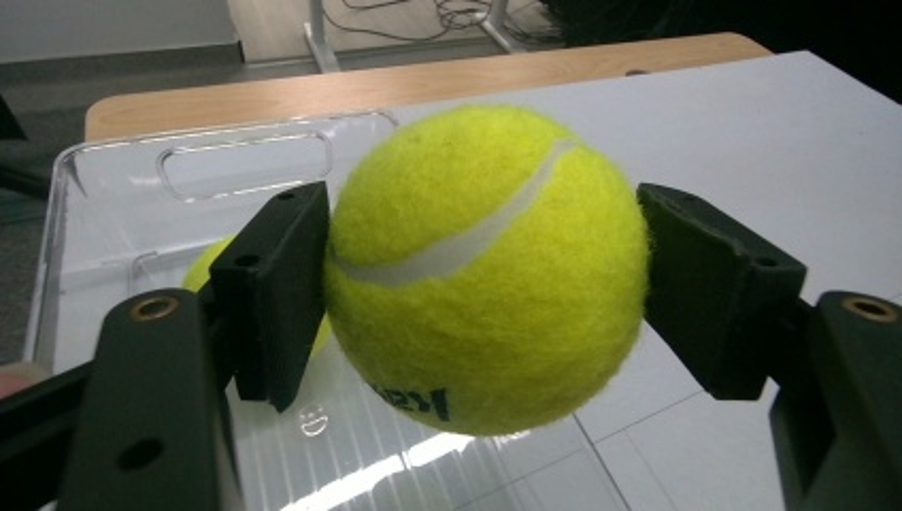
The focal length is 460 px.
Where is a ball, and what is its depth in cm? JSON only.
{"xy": [483, 265], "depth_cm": 6.4}
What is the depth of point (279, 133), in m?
0.243
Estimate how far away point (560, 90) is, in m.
0.450
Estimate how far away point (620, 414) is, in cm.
23.6
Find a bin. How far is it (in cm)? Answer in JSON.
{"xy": [105, 201], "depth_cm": 23.2}
